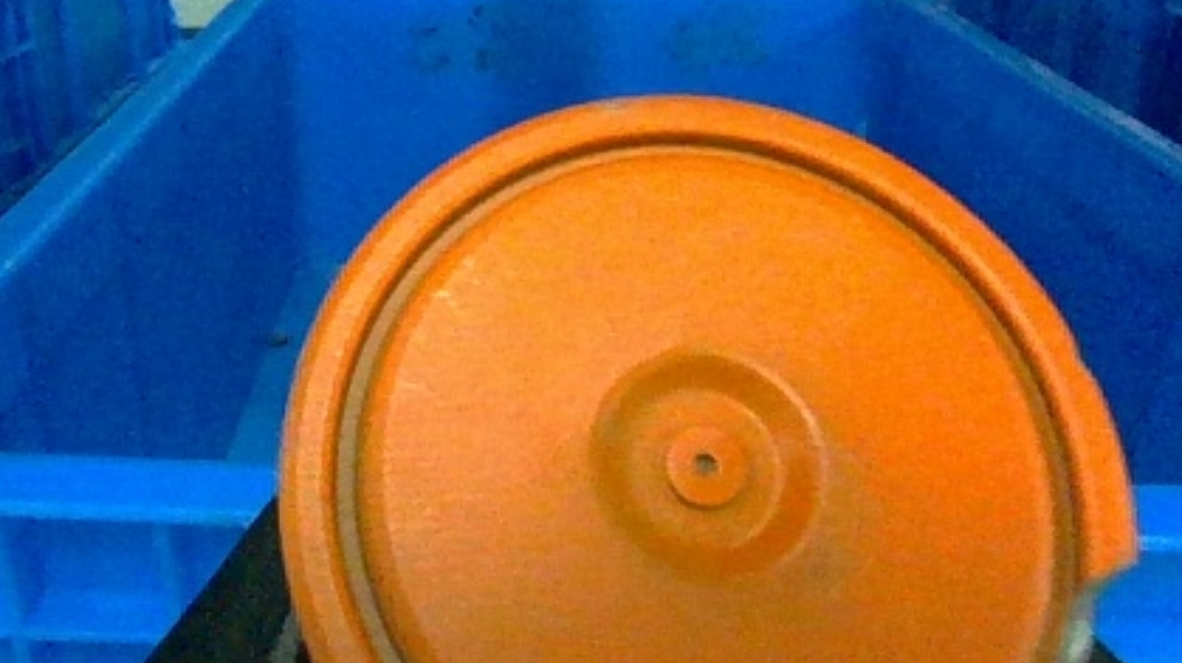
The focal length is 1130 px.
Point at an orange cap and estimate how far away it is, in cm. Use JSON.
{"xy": [706, 481], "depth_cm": 6.4}
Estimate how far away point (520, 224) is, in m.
0.067
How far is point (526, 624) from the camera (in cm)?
6.3
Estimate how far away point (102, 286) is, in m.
0.299
